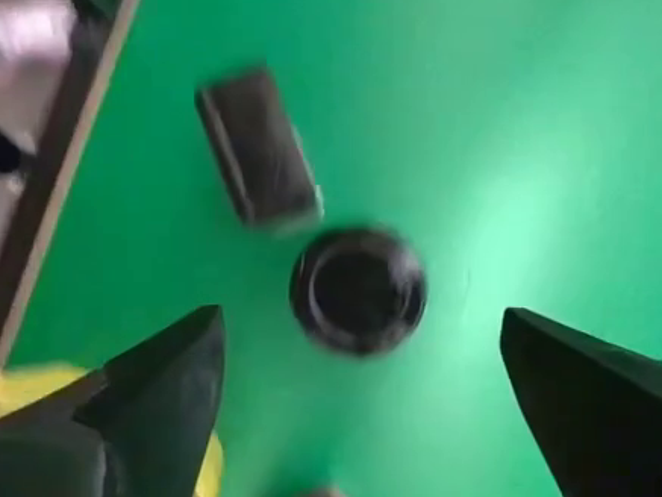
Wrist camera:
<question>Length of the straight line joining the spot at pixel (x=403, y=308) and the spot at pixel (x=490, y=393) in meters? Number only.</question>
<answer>0.134</answer>
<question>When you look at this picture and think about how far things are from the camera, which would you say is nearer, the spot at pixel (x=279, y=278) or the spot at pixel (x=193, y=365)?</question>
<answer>spot at pixel (x=193, y=365)</answer>
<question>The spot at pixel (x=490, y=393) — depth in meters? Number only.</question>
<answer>0.262</answer>
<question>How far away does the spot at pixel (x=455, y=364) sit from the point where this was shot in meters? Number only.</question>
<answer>0.262</answer>
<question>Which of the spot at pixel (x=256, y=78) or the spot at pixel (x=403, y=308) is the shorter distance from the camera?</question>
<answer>spot at pixel (x=403, y=308)</answer>
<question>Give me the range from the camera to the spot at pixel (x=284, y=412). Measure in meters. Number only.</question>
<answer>0.263</answer>
